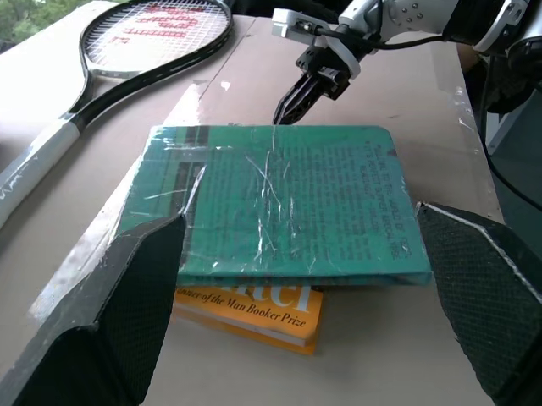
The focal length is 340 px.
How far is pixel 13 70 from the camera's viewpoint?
518mm

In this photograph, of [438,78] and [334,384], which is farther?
[438,78]

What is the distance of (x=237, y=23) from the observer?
642 millimetres

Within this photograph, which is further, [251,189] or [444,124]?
[444,124]

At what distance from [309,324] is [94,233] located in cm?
21.8

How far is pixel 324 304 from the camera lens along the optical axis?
27.2 centimetres

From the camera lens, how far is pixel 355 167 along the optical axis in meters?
0.301

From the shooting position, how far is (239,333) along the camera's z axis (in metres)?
0.254

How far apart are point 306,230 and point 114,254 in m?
0.196

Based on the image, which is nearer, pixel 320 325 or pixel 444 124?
pixel 320 325

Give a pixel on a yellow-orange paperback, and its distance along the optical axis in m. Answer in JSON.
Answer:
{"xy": [253, 309], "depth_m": 0.248}

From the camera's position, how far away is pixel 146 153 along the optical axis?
12.41 inches

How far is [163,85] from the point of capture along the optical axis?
49.7cm

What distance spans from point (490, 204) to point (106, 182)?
0.409m

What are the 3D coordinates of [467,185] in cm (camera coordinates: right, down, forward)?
(21.6, -2.1, 36.4)

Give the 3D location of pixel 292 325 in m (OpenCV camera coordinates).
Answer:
(0.016, 0.086, 0.240)

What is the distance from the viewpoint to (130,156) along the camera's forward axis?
39.1 cm

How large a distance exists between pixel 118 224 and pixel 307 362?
0.589 feet
